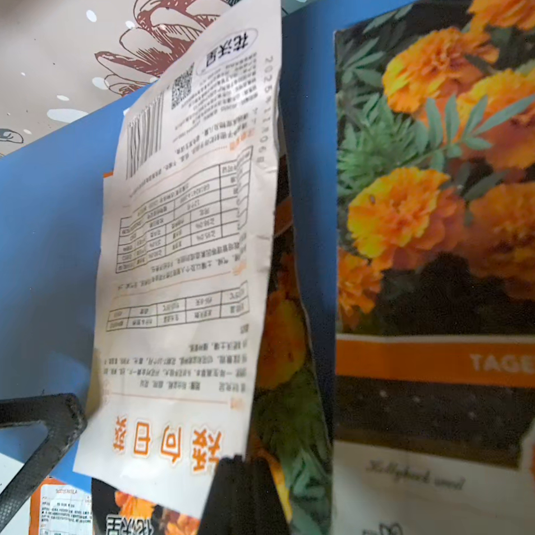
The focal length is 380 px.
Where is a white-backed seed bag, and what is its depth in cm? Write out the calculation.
Pixel: (193, 254)
Edges: (157, 503), (208, 27)
Apparent span = √((208 − 157)² + (503 − 27)²) = 479 px
True span ≈ 18.1 cm
Depth = focal length × true span ÷ apparent span = 380 × 18.1 ÷ 479 = 14.4 cm
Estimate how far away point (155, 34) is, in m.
0.38
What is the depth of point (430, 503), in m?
0.09
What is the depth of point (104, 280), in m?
0.19
